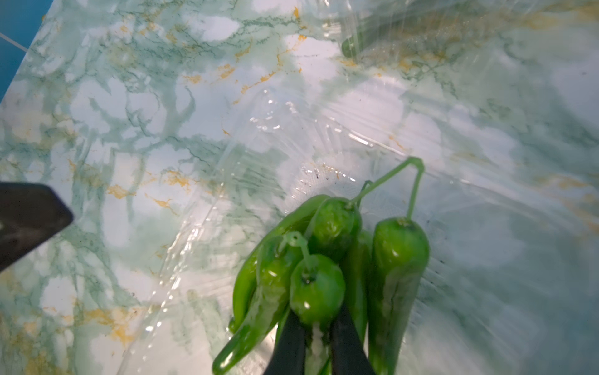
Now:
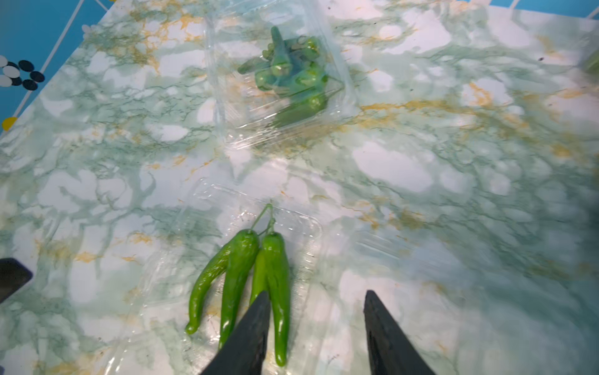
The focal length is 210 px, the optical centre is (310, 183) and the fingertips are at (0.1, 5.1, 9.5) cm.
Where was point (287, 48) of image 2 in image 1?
out of view
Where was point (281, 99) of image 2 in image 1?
out of view
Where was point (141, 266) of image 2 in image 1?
[176, 216]
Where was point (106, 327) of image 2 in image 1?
[139, 283]
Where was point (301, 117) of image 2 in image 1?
out of view
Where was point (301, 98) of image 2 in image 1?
out of view
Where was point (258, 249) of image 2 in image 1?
[355, 239]
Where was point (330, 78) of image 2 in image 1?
out of view
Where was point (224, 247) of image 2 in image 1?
[290, 216]
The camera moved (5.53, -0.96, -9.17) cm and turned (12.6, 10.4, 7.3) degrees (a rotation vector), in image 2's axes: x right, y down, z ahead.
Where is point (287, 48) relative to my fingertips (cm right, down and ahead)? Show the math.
Match in image 1: out of view, so can't triangulate
Depth by eye: about 23.1 cm
Right of the camera: about -2.6 cm
Down from the camera: about -13.8 cm
From the fingertips = (right, down, depth) - fingertips = (-2.6, -13.8, 23.1) - (0.1, 5.1, 9.5) = (-2.7, -18.9, 13.6) cm
Would closing now pinch that exact spot? no
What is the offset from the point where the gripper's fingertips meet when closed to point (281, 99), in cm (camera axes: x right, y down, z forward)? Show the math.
Match in image 1: out of view, so can't triangulate
Depth by eye: about 21.4 cm
Right of the camera: about -3.0 cm
Down from the camera: about -8.0 cm
From the fingertips = (right, down, depth) - fingertips = (-3.0, -8.0, 21.4) - (0.1, 5.1, 9.5) = (-3.1, -13.1, 11.9) cm
Would closing now pinch that exact spot? no
